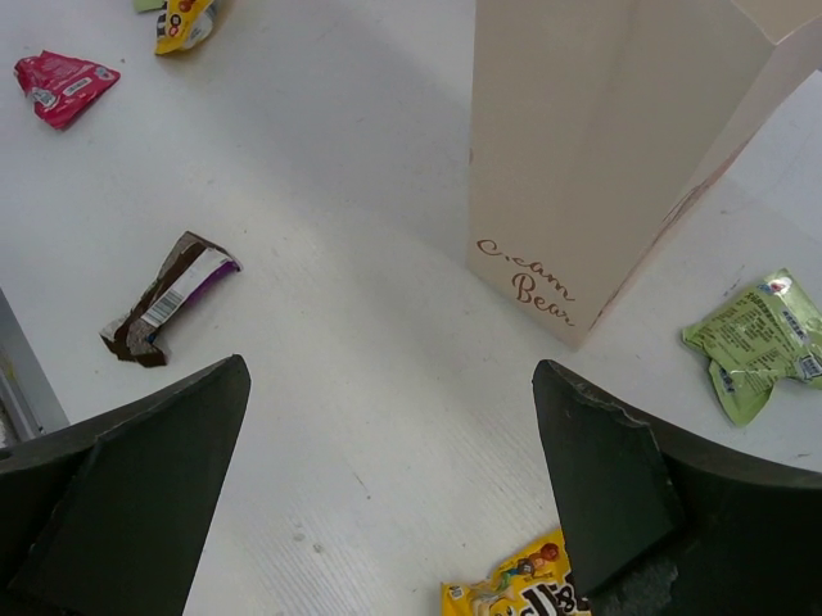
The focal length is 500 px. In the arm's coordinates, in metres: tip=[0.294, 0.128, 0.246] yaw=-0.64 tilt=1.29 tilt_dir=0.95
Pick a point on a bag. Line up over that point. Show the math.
Bag: pixel (618, 105)
Where the gripper would land: (422, 464)
Offset right in the image ≈ 0.088 m
Offset up in the image ≈ 0.111 m
Image right, in the arm's axes = (cos(yaw), sin(yaw)) = (cos(-0.64), sin(-0.64)) = (0.802, -0.597)
Image up, in the arm's axes = (-sin(yaw), cos(yaw)) = (0.597, 0.802)
Move = offset right * image right + offset up * image up = 0.088 * (0.802, -0.597) + 0.111 * (0.597, 0.802) = (0.137, 0.036) m
Target = tip + move = (0.294, 0.128) + (0.137, 0.036) = (0.431, 0.164) m
Distance to move = sqrt(0.137^2 + 0.036^2) = 0.142 m
Lined up already (within 0.02 m)? 0.142 >= 0.02, so no
